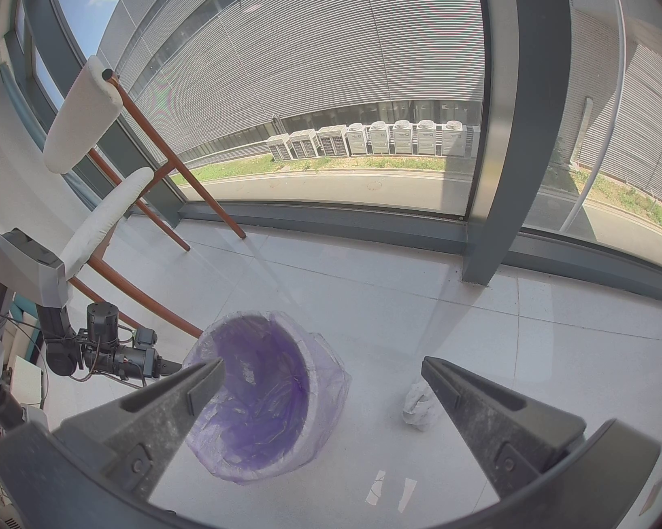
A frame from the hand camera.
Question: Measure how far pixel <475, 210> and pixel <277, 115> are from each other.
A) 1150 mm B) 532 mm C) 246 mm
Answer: B) 532 mm

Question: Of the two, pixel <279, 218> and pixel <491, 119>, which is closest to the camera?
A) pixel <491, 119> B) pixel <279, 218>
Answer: A) pixel <491, 119>

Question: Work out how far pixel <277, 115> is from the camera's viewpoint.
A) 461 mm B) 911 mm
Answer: A) 461 mm

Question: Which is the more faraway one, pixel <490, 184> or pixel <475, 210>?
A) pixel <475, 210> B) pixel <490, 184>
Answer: A) pixel <475, 210>

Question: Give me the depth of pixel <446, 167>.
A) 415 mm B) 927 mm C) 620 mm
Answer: A) 415 mm

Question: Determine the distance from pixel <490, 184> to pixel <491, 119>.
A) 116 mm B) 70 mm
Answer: A) 116 mm

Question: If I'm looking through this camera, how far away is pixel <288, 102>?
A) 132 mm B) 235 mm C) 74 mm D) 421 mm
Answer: D) 421 mm

